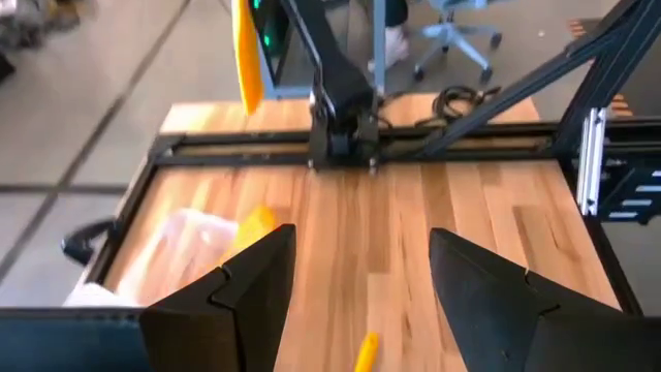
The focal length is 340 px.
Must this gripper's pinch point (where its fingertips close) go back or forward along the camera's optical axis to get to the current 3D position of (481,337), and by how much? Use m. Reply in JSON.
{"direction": "back", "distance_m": 0.034}

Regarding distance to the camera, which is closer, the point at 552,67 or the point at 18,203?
the point at 552,67

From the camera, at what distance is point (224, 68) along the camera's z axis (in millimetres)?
2420

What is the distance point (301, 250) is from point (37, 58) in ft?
11.688

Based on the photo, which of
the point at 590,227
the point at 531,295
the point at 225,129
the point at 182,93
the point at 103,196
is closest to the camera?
the point at 531,295

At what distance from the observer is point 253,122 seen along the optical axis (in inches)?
27.74

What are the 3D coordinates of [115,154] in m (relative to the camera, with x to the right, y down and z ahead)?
(-1.310, -0.207, 1.997)

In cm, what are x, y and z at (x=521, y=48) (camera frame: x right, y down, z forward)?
(125.6, -93.9, 221.0)

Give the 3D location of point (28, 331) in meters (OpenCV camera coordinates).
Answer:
(-0.032, 0.015, 0.035)

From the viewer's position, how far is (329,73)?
1.578 ft

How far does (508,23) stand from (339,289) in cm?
267.1

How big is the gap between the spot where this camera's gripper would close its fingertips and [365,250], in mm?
401

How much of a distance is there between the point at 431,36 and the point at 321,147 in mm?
2104

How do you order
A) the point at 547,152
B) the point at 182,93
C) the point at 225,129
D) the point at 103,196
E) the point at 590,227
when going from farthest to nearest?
the point at 182,93, the point at 103,196, the point at 225,129, the point at 547,152, the point at 590,227

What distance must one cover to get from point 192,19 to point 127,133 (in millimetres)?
1458

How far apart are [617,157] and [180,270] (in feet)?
2.381

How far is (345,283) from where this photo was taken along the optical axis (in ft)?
1.558

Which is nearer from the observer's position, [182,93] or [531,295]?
[531,295]

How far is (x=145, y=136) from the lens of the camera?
2.067 metres

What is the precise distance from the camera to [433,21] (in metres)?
2.454

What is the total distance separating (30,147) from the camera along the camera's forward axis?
213.5 cm

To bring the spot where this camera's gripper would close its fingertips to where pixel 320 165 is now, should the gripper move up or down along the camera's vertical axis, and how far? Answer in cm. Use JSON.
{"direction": "up", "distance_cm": 6.0}

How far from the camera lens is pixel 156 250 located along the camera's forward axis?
21.06 inches

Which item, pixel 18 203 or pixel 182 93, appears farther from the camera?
pixel 182 93

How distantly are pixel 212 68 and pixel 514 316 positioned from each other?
2707 millimetres

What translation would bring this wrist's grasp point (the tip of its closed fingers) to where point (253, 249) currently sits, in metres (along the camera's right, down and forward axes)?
(-0.031, -0.003, -0.022)

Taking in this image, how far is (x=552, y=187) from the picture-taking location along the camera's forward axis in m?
0.528
